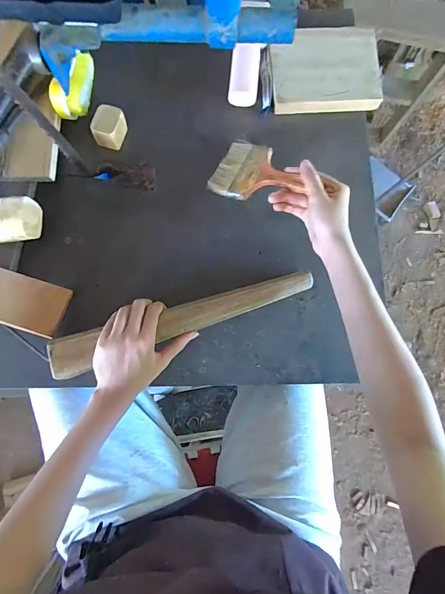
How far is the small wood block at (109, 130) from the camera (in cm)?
51.7
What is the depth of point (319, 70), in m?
0.530
